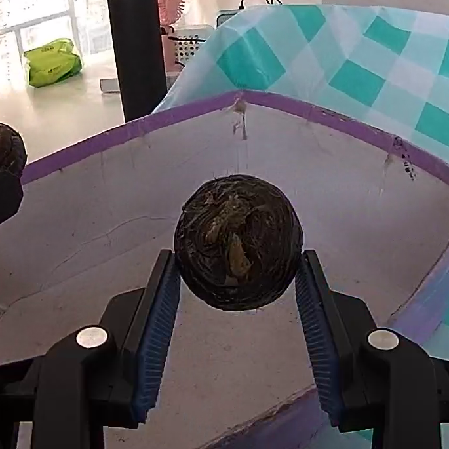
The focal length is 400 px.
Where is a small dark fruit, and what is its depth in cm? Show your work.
Position in the image: (239, 236)
Endpoints: (238, 175), (238, 310)
Apparent size = 310 - 175 = 135 px
Physical size ≈ 3.9 cm
Distance from the camera = focal length × physical size / apparent size = 400 × 3.9 / 135 = 11.6 cm
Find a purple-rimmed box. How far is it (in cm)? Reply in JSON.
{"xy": [385, 212], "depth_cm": 30.1}
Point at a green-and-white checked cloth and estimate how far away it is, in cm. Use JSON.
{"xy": [377, 73], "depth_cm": 47.9}
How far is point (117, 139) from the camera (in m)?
0.332
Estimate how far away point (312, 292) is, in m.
0.100
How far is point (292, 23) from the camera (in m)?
0.417
